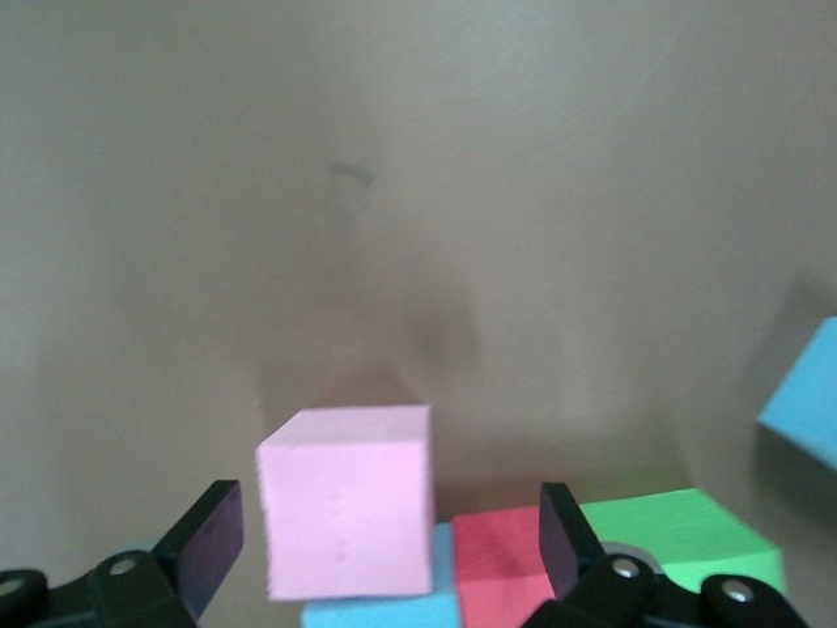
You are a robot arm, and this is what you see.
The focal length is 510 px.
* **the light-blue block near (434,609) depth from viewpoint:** 0.191 metres.
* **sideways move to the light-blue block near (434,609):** Right 0.015 metres.
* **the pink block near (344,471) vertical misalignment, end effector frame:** Up 0.005 metres.
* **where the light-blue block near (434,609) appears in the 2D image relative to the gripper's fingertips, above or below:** Below.
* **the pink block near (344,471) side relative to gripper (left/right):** Left.
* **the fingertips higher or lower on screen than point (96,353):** Lower.
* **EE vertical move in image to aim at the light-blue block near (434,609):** Down.
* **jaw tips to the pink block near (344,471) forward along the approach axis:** 0.020 metres.
